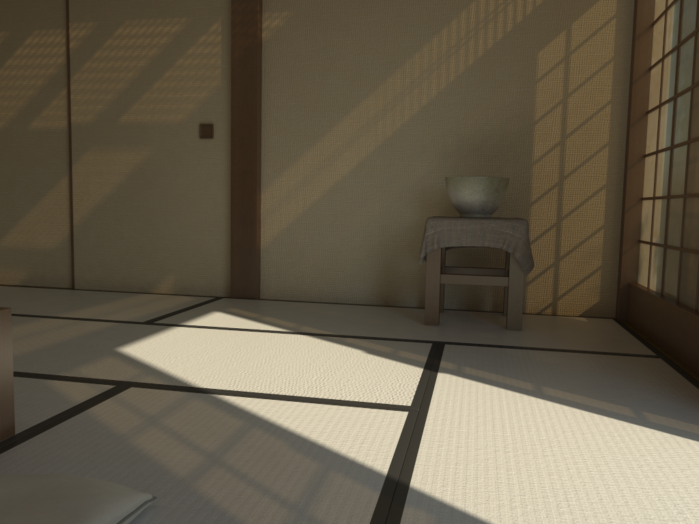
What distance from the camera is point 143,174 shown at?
4318mm

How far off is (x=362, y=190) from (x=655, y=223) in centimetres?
175

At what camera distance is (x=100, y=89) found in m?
4.33

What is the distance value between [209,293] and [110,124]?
1411 millimetres

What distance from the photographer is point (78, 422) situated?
5.74ft

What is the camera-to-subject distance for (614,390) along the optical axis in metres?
2.17

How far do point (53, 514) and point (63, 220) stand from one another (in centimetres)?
387

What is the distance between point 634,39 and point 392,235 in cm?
184

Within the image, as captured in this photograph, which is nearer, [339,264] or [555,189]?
[555,189]

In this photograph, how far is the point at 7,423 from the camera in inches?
63.8

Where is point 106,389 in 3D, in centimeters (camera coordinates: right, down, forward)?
(-83, 43, 207)

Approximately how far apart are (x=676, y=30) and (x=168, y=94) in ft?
10.3

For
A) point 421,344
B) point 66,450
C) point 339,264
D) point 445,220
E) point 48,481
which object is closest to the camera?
point 48,481

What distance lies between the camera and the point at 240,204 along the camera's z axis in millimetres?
4100

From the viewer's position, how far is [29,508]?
1091 mm

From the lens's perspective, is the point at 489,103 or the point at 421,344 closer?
the point at 421,344

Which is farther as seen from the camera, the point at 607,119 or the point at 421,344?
the point at 607,119

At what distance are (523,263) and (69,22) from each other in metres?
3.59

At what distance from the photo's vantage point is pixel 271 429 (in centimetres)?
173

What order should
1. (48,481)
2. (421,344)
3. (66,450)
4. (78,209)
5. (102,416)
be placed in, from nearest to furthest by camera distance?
(48,481) < (66,450) < (102,416) < (421,344) < (78,209)

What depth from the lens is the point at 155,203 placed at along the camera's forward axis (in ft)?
14.2

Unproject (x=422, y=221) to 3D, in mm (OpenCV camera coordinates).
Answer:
(476, -264, 3927)

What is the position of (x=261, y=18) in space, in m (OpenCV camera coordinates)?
(-0.58, -1.62, 4.03)
